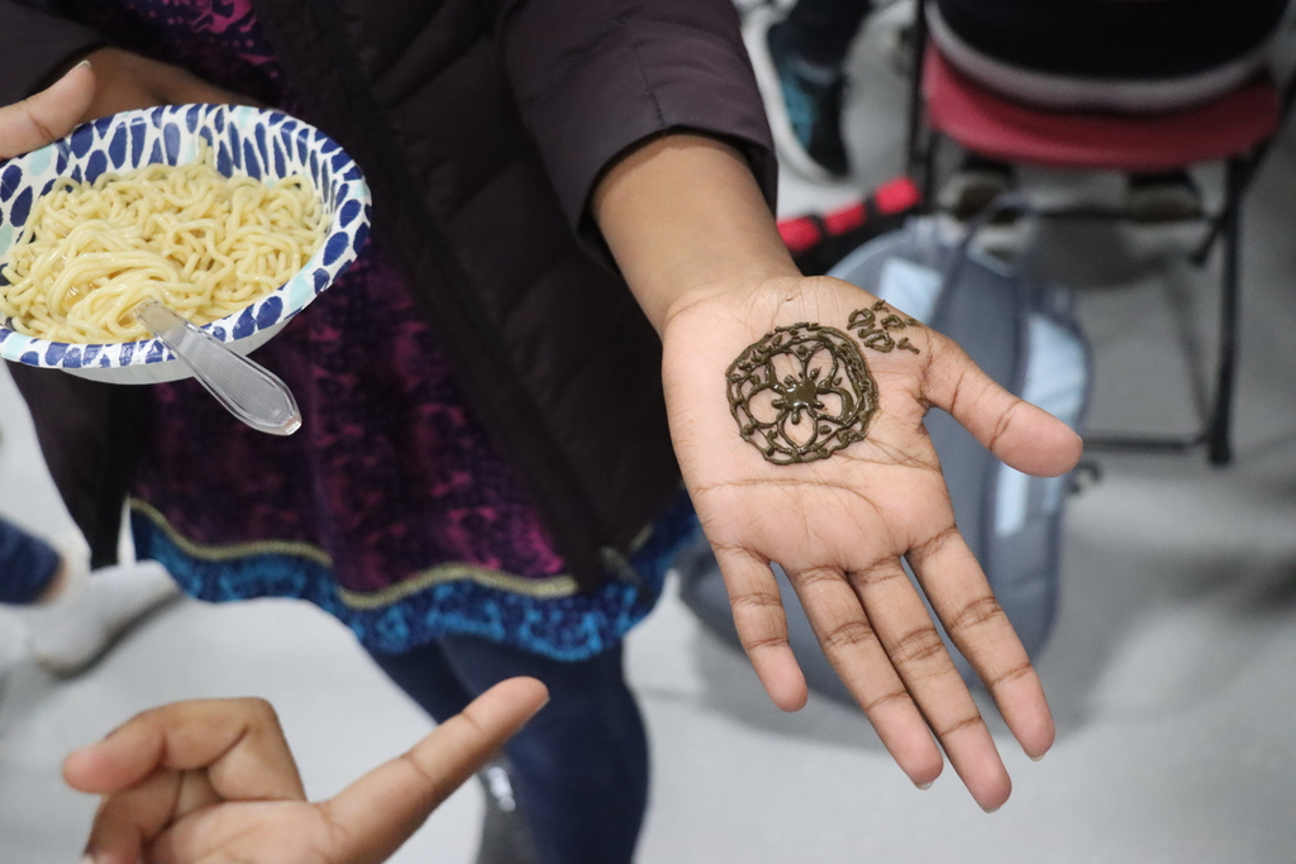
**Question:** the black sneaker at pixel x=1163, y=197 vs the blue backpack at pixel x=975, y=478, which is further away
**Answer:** black sneaker

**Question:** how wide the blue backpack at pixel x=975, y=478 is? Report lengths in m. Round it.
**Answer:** 0.27

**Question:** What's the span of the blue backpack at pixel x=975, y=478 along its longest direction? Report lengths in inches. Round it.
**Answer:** 16

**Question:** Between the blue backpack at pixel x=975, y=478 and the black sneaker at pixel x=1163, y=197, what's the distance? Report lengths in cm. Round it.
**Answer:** 58

